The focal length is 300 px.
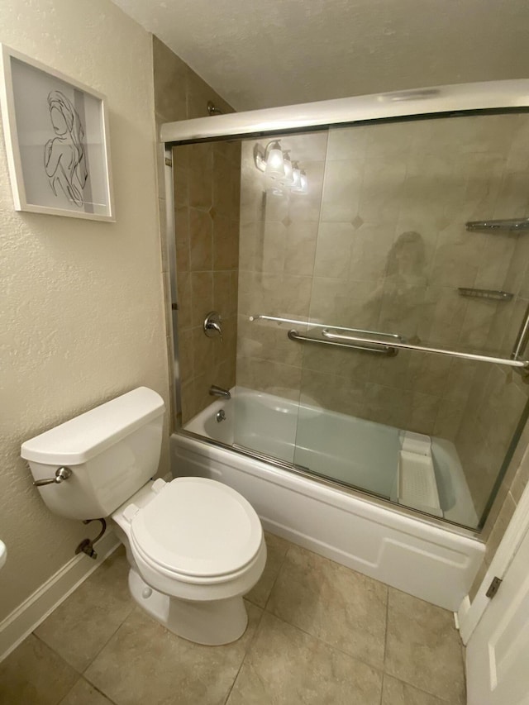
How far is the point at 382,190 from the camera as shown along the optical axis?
150 centimetres

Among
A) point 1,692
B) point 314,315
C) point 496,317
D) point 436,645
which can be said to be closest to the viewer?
point 1,692

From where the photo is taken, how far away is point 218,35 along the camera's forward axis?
3.43ft

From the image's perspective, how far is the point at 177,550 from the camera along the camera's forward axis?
902mm

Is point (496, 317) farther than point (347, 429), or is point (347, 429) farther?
point (347, 429)

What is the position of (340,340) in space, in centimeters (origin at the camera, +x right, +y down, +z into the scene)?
(45, -7, 175)

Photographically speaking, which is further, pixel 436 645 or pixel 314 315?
pixel 314 315

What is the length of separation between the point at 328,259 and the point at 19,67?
1.36m

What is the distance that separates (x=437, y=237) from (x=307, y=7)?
1030mm

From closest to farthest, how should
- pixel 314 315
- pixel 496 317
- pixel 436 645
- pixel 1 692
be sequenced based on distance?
pixel 1 692, pixel 436 645, pixel 496 317, pixel 314 315

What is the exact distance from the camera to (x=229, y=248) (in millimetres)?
1812

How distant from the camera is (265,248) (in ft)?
6.12

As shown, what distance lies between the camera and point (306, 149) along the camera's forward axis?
61.3 inches

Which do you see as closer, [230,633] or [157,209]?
[230,633]

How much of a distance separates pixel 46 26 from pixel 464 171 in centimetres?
160

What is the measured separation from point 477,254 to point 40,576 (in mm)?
2234

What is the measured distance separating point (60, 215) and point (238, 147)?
110 cm

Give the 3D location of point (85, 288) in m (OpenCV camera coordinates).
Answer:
(-0.61, -0.22, 1.01)

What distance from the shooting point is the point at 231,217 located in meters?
1.78

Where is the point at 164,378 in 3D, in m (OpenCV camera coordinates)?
(-0.49, 0.13, 1.46)

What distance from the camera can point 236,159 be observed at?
1677mm

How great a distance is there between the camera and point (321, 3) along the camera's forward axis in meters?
0.89

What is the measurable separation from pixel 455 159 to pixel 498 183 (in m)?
0.22
